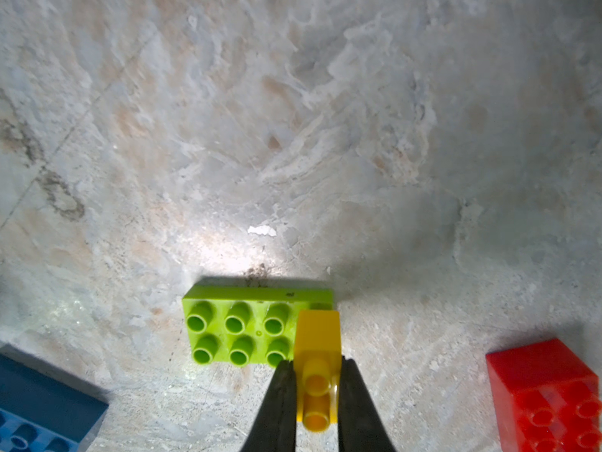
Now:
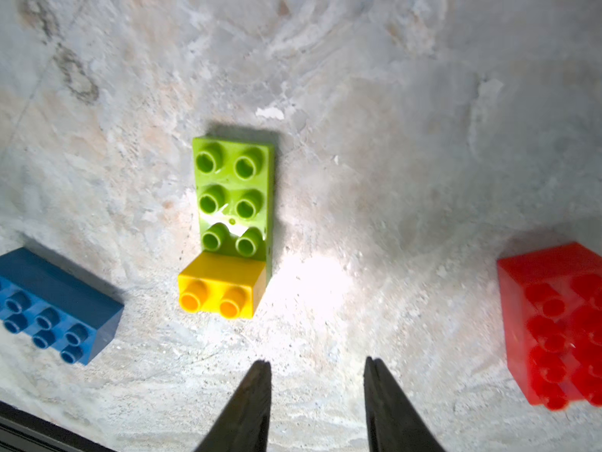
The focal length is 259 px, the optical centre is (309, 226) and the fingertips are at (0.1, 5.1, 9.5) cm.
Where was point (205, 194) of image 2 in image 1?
[192, 314]
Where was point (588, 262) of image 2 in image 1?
[570, 369]
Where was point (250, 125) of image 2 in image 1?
[242, 240]
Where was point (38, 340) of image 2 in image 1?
out of view
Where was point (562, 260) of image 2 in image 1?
[546, 364]
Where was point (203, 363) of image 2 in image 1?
out of view
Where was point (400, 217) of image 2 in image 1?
[392, 319]
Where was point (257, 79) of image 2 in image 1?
[249, 201]
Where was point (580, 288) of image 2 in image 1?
[565, 394]
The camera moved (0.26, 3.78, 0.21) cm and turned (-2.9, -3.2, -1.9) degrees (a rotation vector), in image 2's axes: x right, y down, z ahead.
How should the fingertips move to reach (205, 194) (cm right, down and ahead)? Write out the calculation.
Same point in image 1: (192, 314)
Lens distortion: small, but non-square pixels can throw off triangulation
Depth ≈ 10.5 cm
Right of the camera = (x − centre x) × depth ÷ focal length = (205 − 309) × 10.5 ÷ 259 = -4.2 cm
Down from the camera = (y − centre y) × depth ÷ focal length = (194 − 226) × 10.5 ÷ 259 = -1.3 cm
Offset = (right, down, depth) − fingertips = (-4.2, -1.3, 10.5) − (0.1, 5.1, 9.5) = (-4.3, -6.4, 1.0) cm
Would the fingertips close on that exact spot? no
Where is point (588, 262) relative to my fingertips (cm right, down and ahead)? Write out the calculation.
Same point in image 1: (570, 369)
Lens distortion: small
With the camera's turn undone = (570, 369) rotated by (2.9, 3.2, 1.9) degrees = (588, 369)
Shift in y = 369 − 262 = 107 px
Pixels from centre = 369 − 226 = 143 px
Depth = (focal length × move down − pixels from centre × move ahead) ÷ shift = (259 × 3.78 − 143 × 0.21) ÷ 107 = (979.02 − 30.03) ÷ 107 = 948.99 ÷ 107 = 8.9 cm
Right of the camera = (x − centre x) × depth ÷ focal length = (588 − 309) × 8.9 ÷ 259 = 9.6 cm
Down from the camera = (y − centre y) × depth ÷ focal length = (262 − 226) × 8.9 ÷ 259 = 1.2 cm
Offset = (right, down, depth) − fingertips = (9.6, 1.2, 8.9) − (0.1, 5.1, 9.5) = (9.5, -3.9, -0.6) cm
Would the fingertips close on that exact spot? no
